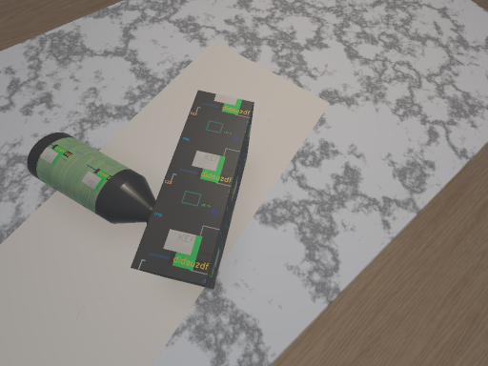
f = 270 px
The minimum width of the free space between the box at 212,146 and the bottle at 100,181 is 1.2 cm.
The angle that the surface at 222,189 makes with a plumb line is 90 deg.
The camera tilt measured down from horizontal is 67 deg.
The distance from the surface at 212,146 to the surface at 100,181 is 14.4 cm.
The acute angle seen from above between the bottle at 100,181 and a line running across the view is 29 deg.
